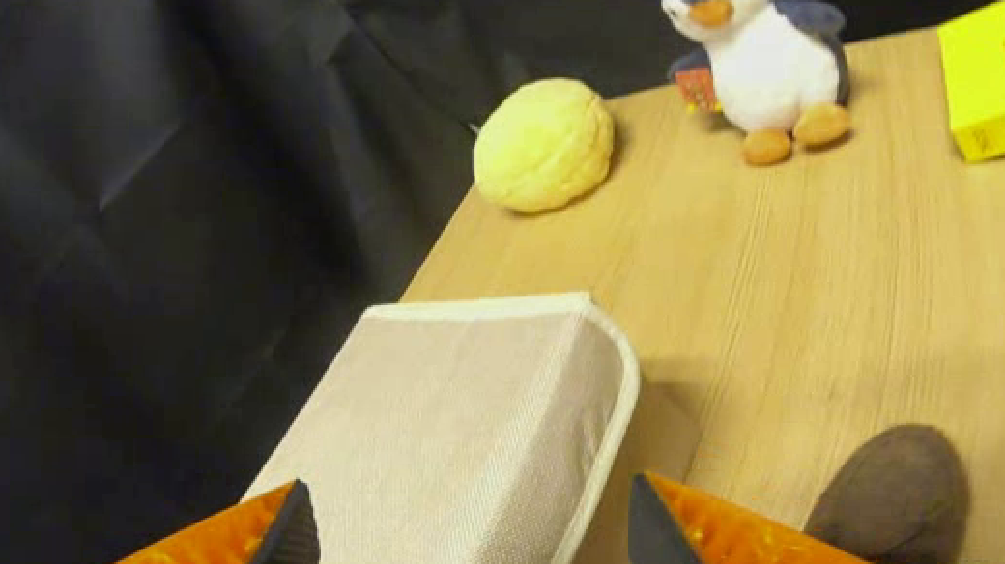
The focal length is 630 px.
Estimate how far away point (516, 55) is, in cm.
107.3
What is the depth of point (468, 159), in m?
1.262
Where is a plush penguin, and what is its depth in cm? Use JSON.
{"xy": [762, 43], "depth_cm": 51.9}
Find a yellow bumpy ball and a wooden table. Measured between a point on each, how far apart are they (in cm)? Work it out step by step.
Yellow bumpy ball: at (544, 141), depth ≈ 67.1 cm
Wooden table: at (946, 284), depth ≈ 34.6 cm
Gap across the image ≈ 29.1 cm
Depth gap = 67.1 - 34.6 = 32.5 cm
Total distance = √(gap across the image² + depth gap²) = √(29.1² + 32.5²) = 43.6 cm
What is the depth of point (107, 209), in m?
0.886
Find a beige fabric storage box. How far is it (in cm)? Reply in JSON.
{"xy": [443, 420], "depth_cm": 30.8}
